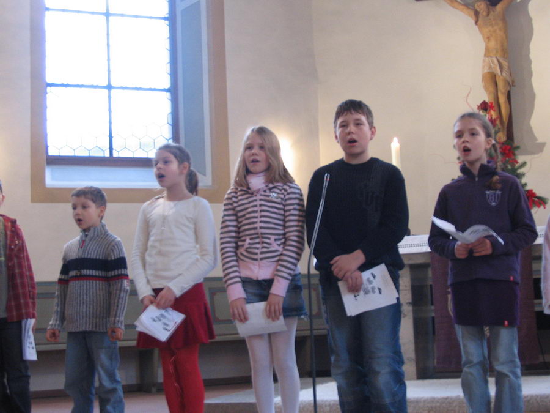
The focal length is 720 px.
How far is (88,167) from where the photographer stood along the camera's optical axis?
645 centimetres

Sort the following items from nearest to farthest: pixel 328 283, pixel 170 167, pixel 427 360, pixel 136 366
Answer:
pixel 328 283 → pixel 170 167 → pixel 427 360 → pixel 136 366

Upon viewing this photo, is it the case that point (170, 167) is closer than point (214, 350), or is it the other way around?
point (170, 167)

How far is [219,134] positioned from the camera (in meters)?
6.49

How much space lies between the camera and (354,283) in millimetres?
2617

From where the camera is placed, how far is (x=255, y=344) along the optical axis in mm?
2902

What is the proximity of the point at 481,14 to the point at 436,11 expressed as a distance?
0.51 metres

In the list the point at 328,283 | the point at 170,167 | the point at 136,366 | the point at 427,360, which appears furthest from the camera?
the point at 136,366

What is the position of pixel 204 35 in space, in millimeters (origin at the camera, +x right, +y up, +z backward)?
(-650, 1577, -6648)

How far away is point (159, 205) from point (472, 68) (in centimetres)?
392

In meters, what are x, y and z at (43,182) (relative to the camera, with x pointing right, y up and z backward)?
(-1.92, 0.20, -5.96)

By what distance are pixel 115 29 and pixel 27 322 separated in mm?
4033

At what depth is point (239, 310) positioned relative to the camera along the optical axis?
2840 millimetres

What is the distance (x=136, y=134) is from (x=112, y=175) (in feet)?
1.74

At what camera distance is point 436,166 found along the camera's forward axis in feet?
20.9

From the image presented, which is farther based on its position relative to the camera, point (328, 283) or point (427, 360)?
point (427, 360)

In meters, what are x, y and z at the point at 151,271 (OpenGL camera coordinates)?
(-0.56, -0.29, -3.28)

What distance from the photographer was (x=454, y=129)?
3.15 meters

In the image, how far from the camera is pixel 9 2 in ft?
19.8

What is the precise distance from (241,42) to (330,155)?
133cm

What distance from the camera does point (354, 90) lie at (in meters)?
6.73

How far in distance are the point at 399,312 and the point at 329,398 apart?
1319mm

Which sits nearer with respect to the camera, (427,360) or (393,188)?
(393,188)
